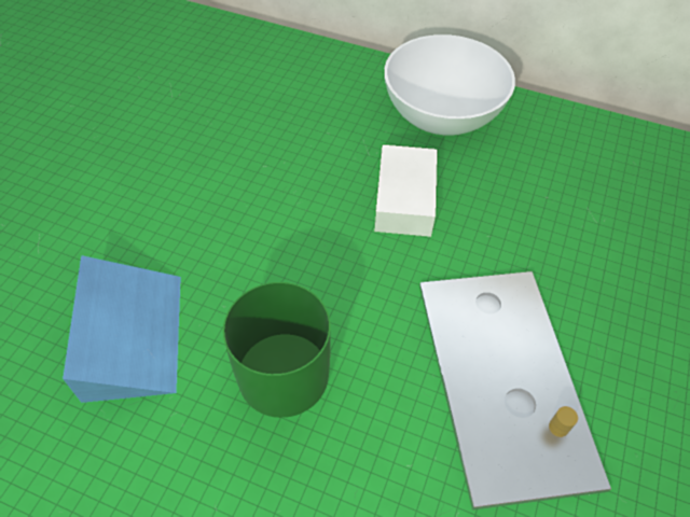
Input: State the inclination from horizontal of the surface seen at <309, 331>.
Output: 88 degrees
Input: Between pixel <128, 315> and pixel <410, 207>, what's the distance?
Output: 29 cm
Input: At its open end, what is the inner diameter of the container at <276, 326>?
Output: 8 cm
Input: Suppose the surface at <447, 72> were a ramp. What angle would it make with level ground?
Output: 49 degrees
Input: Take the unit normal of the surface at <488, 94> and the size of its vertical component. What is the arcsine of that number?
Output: 39 degrees
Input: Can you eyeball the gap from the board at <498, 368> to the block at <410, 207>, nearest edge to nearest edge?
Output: 6 cm
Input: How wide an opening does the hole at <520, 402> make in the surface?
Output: 3 cm
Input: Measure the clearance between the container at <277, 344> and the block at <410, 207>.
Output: 14 cm
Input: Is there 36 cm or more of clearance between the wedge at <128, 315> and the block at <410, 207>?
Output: no
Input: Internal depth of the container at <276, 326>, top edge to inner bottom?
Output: 8 cm
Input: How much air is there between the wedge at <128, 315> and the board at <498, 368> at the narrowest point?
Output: 23 cm
